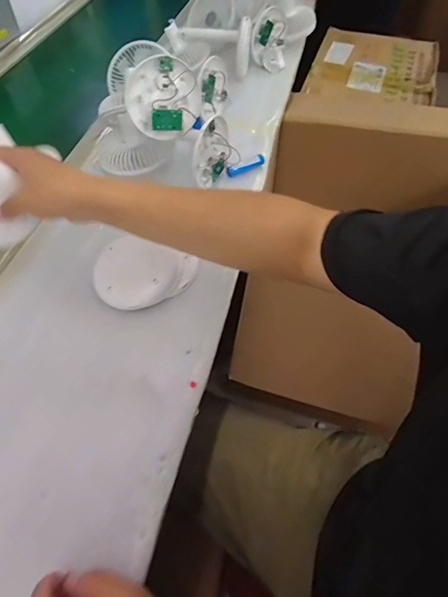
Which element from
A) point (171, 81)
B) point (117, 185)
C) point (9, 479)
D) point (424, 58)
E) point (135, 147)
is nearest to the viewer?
point (117, 185)

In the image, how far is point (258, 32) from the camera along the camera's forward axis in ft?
2.532

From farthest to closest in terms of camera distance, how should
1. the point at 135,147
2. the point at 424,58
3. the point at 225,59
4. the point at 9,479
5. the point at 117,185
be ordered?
the point at 424,58 > the point at 225,59 > the point at 135,147 > the point at 9,479 > the point at 117,185

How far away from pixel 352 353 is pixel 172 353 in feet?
0.941

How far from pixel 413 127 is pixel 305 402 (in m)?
0.563

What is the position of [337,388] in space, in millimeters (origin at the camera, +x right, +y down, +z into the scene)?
(165, 129, 635)

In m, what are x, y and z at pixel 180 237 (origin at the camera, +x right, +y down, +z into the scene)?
(-0.046, -0.064, 0.416)

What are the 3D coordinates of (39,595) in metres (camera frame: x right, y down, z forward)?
(-0.135, 0.213, 0.316)

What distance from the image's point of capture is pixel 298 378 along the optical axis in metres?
0.644

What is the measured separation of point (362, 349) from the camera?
0.627m

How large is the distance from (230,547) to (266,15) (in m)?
0.944

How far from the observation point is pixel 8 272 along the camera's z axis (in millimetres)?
569

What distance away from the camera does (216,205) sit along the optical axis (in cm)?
40.3

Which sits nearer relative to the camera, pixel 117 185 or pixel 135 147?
pixel 117 185

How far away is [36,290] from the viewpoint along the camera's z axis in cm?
59.0

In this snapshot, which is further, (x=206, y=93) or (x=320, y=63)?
(x=320, y=63)

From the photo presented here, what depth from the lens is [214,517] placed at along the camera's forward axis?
63.2cm

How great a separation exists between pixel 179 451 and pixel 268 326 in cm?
27.0

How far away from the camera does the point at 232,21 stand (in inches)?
32.82

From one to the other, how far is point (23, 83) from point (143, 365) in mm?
913

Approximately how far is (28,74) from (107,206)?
86.3cm

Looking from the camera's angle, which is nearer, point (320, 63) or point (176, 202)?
point (176, 202)

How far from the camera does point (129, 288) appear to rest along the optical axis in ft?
1.654
